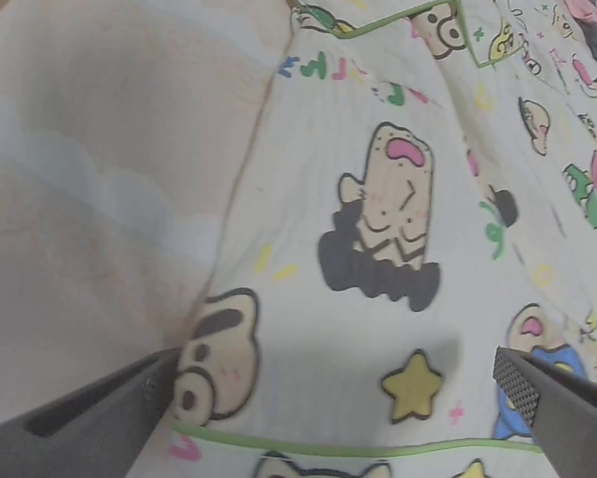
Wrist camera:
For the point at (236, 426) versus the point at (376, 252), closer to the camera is the point at (236, 426).
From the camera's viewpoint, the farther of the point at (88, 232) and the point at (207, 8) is the point at (207, 8).
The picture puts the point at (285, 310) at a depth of 9.2 cm.
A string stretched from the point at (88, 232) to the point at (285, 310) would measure 5.8 cm.
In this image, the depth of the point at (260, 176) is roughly 9.9 cm.
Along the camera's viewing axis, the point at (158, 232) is 8.7 cm out.
